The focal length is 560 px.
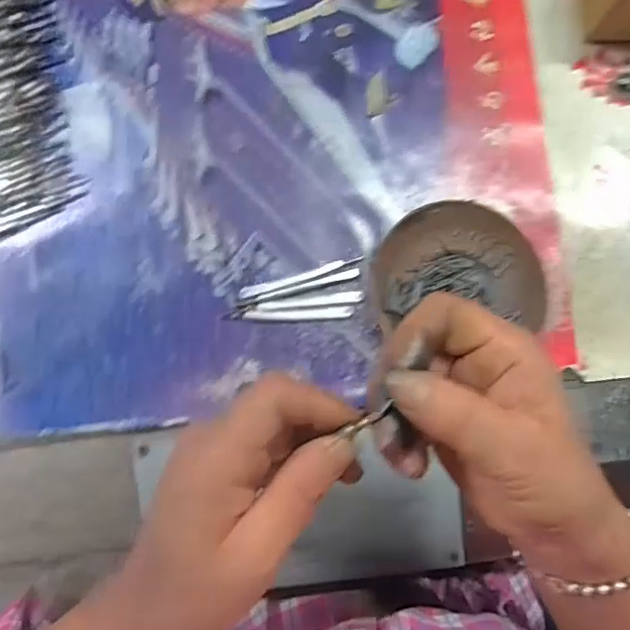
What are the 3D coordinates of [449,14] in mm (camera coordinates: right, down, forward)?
(101, -224, 399)

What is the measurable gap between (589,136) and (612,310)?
12.9cm

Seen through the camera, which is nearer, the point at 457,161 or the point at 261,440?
the point at 261,440

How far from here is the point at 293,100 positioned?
15.39 inches

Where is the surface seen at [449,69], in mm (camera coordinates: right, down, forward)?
(100, -181, 397)

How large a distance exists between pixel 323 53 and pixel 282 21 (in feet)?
0.124

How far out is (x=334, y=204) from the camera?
38.7 centimetres

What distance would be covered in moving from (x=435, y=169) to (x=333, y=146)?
0.242 feet

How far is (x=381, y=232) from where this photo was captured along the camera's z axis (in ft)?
1.265

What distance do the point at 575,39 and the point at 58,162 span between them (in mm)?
383

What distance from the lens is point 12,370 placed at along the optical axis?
14.59 inches

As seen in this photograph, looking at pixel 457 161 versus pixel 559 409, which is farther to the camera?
pixel 457 161

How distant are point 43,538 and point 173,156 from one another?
10.10 inches

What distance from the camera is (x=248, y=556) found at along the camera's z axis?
0.220 m

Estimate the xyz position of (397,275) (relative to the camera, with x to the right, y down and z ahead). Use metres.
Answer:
(0.057, -0.028, 0.375)

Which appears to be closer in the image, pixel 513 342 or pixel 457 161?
pixel 513 342

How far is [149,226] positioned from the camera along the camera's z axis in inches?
15.04

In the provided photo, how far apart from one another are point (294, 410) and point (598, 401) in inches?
10.25

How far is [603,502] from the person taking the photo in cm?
23.4

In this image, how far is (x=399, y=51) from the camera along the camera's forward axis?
1.294 ft

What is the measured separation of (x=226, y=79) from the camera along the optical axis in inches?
15.35
